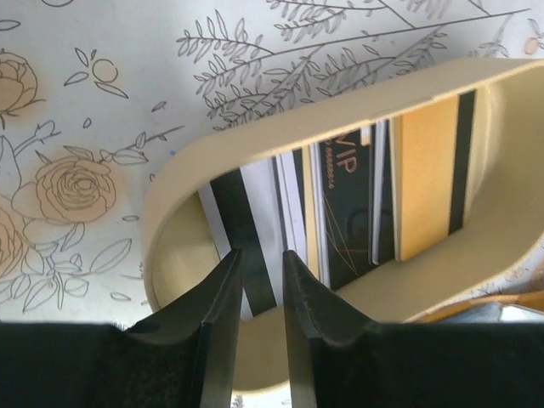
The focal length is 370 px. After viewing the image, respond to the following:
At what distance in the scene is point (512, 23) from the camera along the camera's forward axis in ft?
0.578

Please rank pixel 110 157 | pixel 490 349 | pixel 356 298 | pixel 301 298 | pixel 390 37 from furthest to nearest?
pixel 356 298 → pixel 390 37 → pixel 110 157 → pixel 301 298 → pixel 490 349

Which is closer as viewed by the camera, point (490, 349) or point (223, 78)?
point (490, 349)

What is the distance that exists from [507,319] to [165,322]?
27.2 centimetres

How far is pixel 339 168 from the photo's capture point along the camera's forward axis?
159 mm

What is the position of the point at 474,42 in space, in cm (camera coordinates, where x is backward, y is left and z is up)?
(-17.2, -9.6, 7.6)

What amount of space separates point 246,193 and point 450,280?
0.110 meters

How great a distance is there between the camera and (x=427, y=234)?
0.190 metres

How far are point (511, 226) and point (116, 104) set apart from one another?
0.192 m

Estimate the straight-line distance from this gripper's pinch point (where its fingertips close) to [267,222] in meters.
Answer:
0.015

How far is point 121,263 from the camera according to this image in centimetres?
15.0

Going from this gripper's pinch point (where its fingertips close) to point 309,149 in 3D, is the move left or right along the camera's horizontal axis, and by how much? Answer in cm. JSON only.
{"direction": "right", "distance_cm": 1.9}

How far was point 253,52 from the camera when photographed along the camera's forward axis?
0.448 ft

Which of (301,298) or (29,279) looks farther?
(29,279)

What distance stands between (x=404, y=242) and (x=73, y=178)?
0.152 metres

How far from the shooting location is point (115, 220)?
0.142 meters

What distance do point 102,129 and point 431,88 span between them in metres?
0.117

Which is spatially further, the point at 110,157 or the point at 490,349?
the point at 110,157

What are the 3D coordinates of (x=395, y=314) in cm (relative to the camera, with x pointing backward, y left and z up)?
(-16.9, -5.7, -5.2)

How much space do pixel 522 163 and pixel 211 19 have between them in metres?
0.162

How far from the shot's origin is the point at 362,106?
0.428ft

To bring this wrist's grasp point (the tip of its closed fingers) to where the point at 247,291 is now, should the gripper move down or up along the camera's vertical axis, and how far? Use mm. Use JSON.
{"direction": "down", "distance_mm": 20}

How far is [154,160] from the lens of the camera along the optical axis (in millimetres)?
138

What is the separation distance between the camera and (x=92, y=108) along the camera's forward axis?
0.124 m

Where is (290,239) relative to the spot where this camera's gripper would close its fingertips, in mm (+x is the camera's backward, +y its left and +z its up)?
(-14, -12, 5)

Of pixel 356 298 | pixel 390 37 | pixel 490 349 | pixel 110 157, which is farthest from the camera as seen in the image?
pixel 356 298

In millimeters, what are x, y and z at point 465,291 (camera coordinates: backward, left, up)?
(-173, -92, -42)
